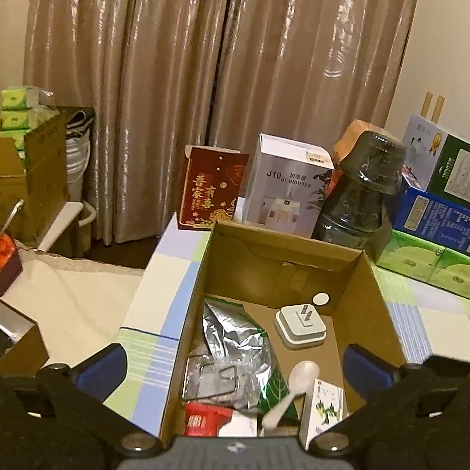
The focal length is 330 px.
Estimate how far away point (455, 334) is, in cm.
52.6
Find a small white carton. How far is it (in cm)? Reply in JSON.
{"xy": [324, 408], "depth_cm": 32.1}
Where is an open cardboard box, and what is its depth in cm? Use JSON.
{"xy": [369, 290], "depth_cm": 39.5}
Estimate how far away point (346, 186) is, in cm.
57.3
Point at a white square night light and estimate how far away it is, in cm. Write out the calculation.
Pixel: (299, 327)
Opposite edges: (276, 330), (324, 322)
Apparent size = sqrt((324 - 276)**2 + (330 - 322)**2) = 49 px
Actual size ~ 6.9 cm
Depth = focal length * actual size / apparent size = 330 * 6.9 / 49 = 46.5 cm
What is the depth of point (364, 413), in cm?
6.9
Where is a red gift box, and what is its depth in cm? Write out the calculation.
Pixel: (214, 195)
Opposite edges: (184, 185), (238, 194)
Apparent size = sqrt((238 - 184)**2 + (194 - 185)**2) = 55 px
Actual size ~ 10.0 cm
Depth = focal length * actual size / apparent size = 330 * 10.0 / 55 = 60.0 cm
